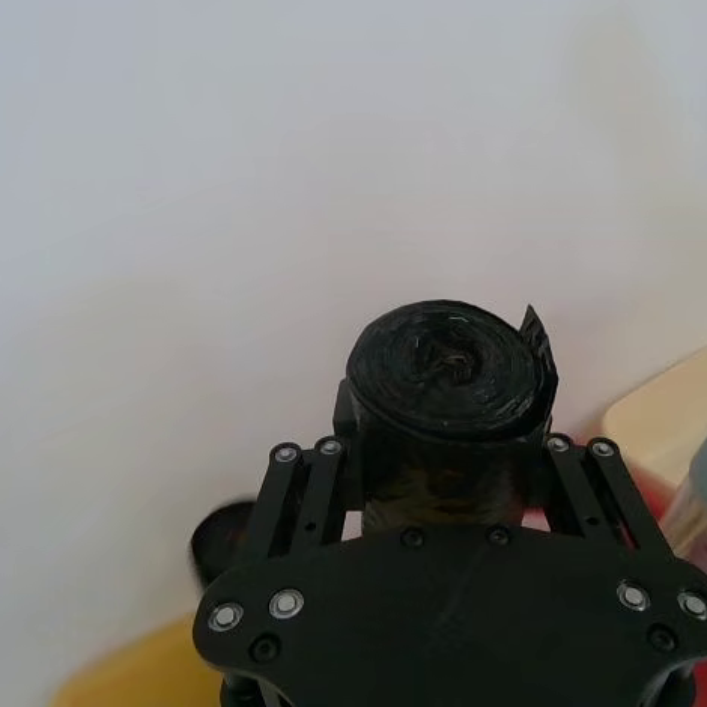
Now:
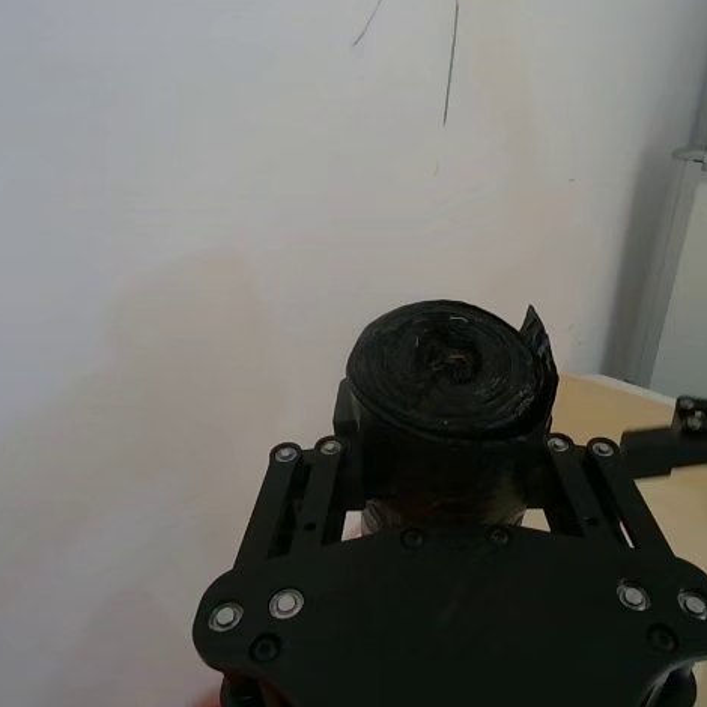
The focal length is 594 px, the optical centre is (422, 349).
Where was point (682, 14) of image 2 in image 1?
out of view
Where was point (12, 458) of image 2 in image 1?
[519, 254]
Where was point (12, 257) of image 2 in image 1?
[539, 155]
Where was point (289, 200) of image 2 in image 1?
[650, 144]
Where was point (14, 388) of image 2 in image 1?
[526, 219]
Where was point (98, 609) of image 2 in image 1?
hidden
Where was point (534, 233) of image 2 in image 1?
out of view
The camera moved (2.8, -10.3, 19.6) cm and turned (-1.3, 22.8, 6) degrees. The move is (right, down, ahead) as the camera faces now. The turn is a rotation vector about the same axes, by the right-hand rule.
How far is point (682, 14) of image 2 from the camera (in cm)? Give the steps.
Same point in image 1: out of view, so can't triangulate
Depth by eye ≈ 67.9 cm
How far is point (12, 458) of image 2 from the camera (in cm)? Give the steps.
Same point in image 1: (519, 254)
Lens distortion: small
With the camera's turn undone = (519, 254) rotated by (1.3, -22.8, -6) degrees = (268, 241)
Disparity in x = 268 - 12 = 256 px
Pixels from centre = 268 - 422 = -154 px
Depth = (focal length · move right - pixels from centre · move ahead) / disparity = (594 · 2.8 - (-154) · 19.6) / 256 = (1663.2 - (-3018.4)) / 256 = 4681.6 / 256 = 18.3 cm
